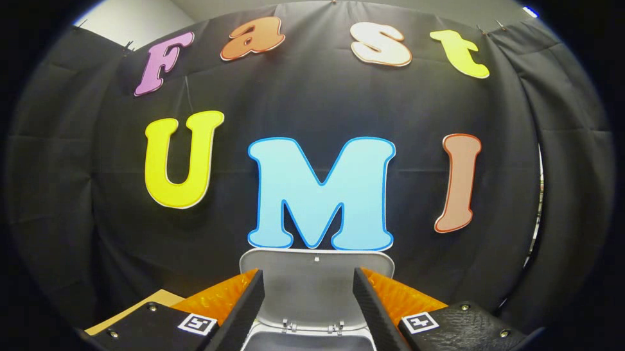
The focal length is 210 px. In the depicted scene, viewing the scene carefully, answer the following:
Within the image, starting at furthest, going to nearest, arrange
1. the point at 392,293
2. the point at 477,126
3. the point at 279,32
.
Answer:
1. the point at 279,32
2. the point at 477,126
3. the point at 392,293

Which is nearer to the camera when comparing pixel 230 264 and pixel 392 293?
pixel 392 293

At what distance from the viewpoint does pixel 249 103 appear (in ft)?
1.568

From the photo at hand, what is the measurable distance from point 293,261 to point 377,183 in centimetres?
29.3

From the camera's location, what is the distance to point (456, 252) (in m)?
0.458

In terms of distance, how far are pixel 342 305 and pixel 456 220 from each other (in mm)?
423

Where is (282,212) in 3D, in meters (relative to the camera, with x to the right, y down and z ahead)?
(-0.066, 0.095, 0.449)

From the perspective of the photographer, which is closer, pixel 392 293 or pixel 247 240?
pixel 392 293

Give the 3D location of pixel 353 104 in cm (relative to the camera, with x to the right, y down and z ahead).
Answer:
(9.8, -19.2, 45.6)

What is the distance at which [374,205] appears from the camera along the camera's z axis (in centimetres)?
43.7

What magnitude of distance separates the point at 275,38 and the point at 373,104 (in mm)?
383

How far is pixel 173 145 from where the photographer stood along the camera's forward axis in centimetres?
48.9

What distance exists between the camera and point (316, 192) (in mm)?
443

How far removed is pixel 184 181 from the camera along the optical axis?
0.479 m

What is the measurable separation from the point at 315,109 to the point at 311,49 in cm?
22.3

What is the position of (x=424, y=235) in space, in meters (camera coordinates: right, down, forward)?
(0.292, 0.172, 0.453)

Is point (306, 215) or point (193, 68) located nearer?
point (306, 215)

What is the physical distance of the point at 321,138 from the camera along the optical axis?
457mm

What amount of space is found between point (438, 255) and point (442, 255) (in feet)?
0.050

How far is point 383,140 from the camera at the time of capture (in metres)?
0.441

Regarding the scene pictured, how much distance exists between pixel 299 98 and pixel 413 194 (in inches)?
14.92

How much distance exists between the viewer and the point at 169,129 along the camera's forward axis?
0.491 m

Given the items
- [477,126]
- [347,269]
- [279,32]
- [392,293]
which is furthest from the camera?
[279,32]
